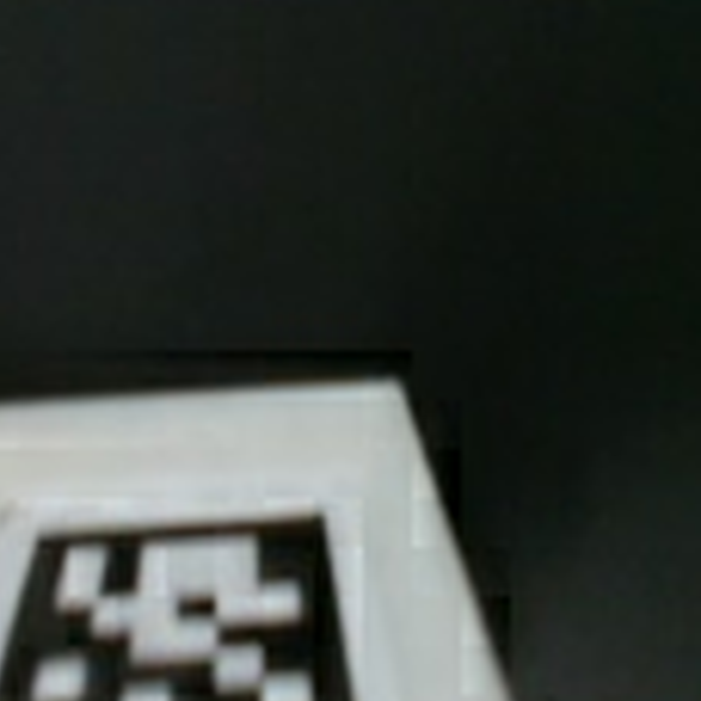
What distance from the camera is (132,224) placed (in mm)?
82

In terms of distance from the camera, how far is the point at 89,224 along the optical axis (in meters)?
0.08

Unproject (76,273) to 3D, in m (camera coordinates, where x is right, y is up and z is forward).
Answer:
(-0.024, 0.004, 0.082)

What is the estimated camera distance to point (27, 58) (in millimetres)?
79

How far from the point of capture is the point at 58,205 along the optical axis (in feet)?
0.27

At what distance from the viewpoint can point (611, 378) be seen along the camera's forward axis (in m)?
0.09

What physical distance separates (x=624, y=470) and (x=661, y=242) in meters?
0.01

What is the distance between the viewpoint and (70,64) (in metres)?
0.08

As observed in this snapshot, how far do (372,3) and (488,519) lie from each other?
28 millimetres

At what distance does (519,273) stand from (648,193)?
1.2cm

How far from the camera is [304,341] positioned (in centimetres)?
8.5

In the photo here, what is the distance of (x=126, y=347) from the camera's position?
0.08 m

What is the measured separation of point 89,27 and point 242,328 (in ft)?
0.06

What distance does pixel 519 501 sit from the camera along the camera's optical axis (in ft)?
0.29

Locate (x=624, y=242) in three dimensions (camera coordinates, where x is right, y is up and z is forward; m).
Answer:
(0.024, 0.005, 0.088)

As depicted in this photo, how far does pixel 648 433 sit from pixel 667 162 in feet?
0.04

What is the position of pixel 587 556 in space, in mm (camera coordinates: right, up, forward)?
(22, -11, 91)

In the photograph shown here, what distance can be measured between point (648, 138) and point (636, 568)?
2.2 centimetres
